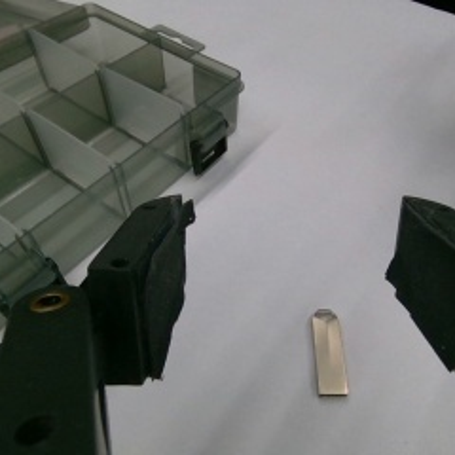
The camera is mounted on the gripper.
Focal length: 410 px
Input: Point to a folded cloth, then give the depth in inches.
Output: Not visible
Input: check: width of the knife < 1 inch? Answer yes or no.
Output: No knife in view
Input: Can you estimate how wide the small flat metal strip actually is, in inches?
Output: 0.5 inches
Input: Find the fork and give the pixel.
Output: Not in the image
